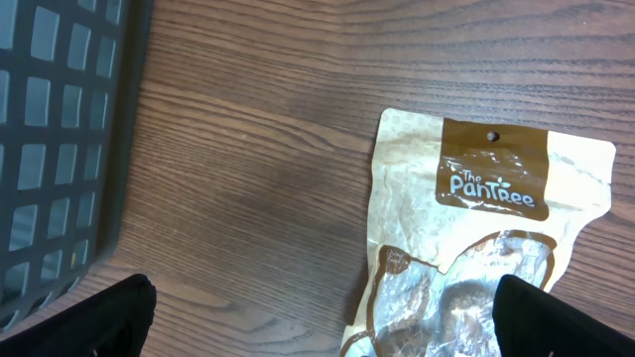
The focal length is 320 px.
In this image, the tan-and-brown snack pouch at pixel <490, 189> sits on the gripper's right.
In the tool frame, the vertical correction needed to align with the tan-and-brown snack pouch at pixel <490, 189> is 1.0 inches down.
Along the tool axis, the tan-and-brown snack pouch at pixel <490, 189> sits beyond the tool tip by 4.5 inches.
